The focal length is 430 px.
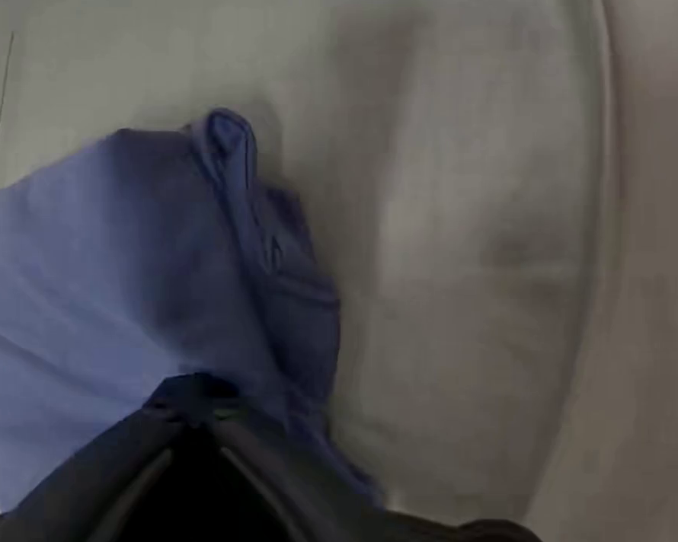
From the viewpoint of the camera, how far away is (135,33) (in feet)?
0.51

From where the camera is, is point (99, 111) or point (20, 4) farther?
point (20, 4)

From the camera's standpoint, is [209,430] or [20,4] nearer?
[209,430]

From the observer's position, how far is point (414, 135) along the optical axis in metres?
0.09

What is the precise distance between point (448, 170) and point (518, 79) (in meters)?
0.02

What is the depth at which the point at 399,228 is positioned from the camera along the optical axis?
9.1cm

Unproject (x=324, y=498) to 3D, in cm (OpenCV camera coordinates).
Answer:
(0.0, 3.8, 6.8)

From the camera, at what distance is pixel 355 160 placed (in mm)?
97

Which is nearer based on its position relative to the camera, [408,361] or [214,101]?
[408,361]

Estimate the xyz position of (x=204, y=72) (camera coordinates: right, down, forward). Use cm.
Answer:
(-4.2, -6.5, 12.7)

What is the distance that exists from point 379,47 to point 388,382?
0.241ft

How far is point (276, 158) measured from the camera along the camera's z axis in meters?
0.11

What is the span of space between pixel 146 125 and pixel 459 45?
0.395 feet

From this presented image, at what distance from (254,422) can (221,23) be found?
120 mm

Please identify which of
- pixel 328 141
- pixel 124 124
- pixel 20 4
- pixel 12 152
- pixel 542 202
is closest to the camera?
pixel 542 202

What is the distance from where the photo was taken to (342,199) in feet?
0.33

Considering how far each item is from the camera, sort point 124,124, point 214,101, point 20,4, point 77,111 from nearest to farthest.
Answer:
1. point 214,101
2. point 124,124
3. point 77,111
4. point 20,4

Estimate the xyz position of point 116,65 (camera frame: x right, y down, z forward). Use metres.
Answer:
(-0.098, -0.095, 0.164)

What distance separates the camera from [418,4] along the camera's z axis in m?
0.09

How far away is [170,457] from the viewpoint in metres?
0.08

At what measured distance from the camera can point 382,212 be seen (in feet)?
0.31
